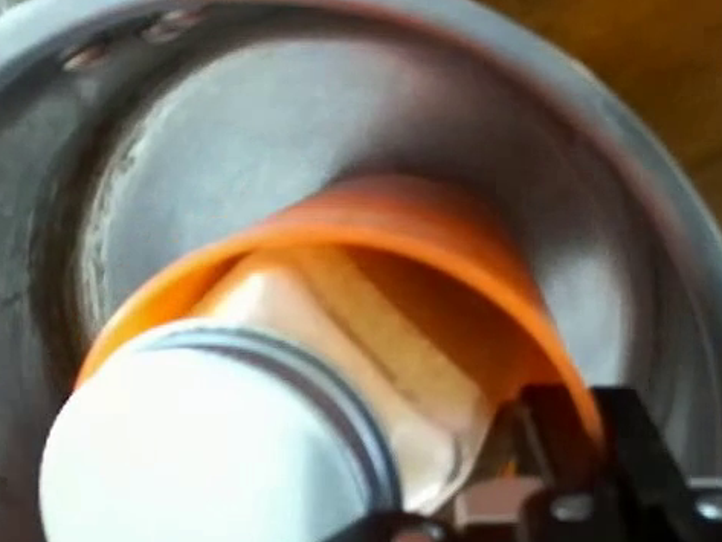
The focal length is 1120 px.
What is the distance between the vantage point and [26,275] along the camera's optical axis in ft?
0.773

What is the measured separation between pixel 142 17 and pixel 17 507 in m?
0.109

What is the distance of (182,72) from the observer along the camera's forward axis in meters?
0.234

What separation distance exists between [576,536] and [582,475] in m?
0.018

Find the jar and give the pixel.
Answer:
(200, 489)

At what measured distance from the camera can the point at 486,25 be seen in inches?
5.79

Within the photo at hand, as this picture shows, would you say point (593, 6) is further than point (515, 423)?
Yes

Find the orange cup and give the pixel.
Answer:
(411,214)

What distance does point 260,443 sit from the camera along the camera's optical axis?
0.134 metres

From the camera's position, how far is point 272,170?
24.1 cm

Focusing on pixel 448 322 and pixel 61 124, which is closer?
pixel 448 322

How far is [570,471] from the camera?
0.453ft

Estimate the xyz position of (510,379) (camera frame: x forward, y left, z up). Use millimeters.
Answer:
(166, -22, -16)

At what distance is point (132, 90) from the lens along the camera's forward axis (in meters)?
0.231

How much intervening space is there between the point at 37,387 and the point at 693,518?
15.6 cm

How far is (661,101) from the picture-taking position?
0.228 m

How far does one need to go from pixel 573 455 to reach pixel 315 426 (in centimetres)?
3.5

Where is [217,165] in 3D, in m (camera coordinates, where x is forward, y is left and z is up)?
(0.242, 0.031, 0.022)

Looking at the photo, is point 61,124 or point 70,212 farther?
point 70,212
